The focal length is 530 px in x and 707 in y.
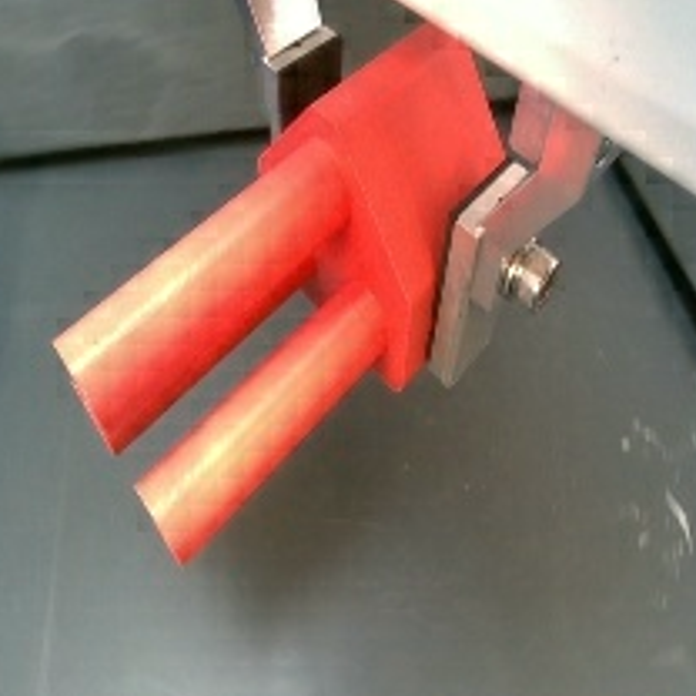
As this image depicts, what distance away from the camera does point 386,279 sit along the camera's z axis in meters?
0.12

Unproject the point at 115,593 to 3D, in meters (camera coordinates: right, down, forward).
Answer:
(-0.073, 0.058, 0.160)

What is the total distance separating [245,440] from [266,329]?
0.10 meters

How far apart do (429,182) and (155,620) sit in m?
0.12

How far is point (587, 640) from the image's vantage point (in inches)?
6.23

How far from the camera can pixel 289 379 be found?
0.12 meters

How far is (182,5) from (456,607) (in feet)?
0.75

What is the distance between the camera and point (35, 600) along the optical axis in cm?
15.8

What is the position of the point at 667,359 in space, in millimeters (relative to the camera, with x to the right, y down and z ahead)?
(128, 4, 210)

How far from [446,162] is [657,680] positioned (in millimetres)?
131

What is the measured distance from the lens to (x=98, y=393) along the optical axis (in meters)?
0.10

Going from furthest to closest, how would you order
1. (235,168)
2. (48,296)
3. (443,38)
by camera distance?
(235,168) > (48,296) > (443,38)

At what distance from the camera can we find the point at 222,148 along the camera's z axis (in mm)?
263

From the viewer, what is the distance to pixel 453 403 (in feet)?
0.65

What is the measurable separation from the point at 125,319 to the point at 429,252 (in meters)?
0.07

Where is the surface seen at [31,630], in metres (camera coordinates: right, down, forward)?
(-0.096, 0.064, 0.154)

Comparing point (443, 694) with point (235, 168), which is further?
point (235, 168)

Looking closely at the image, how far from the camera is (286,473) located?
18.2 centimetres

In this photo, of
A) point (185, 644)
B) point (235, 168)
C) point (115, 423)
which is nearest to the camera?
point (115, 423)

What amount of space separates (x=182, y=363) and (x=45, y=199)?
18.3cm

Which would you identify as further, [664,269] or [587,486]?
[664,269]

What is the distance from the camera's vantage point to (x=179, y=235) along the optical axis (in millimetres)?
234

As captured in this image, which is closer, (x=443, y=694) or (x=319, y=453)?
(x=443, y=694)
